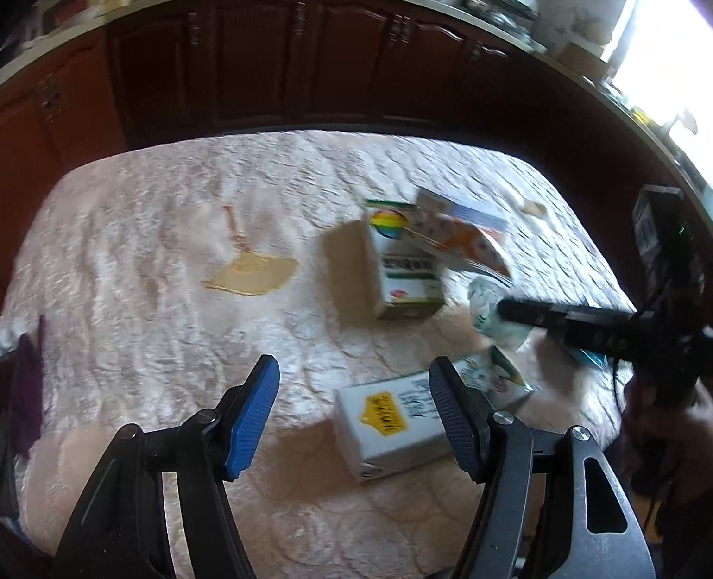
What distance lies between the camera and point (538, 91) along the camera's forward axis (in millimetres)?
1039

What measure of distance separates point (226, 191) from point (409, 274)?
0.630 ft

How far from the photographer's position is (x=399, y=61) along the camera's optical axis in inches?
38.26

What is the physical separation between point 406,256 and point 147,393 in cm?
21.5

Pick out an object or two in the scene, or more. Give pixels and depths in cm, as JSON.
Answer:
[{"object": "table", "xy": [140, 249], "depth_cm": 19.7}]

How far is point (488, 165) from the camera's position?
38.1 cm

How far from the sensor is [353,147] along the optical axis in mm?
327

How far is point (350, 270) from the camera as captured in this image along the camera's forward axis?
230 millimetres

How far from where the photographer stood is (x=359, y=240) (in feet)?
0.815

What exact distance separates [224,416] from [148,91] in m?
1.302

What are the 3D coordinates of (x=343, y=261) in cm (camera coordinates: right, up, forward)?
(-1.1, 2.3, 23.3)

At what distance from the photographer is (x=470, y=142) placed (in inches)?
61.09

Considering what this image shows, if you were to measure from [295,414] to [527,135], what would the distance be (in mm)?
1768

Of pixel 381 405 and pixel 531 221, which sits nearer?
pixel 381 405

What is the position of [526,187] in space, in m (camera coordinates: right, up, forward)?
(0.273, 0.164, 0.376)

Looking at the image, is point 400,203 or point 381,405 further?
point 400,203

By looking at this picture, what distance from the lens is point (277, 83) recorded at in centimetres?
92.7

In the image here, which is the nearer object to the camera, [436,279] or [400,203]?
[436,279]
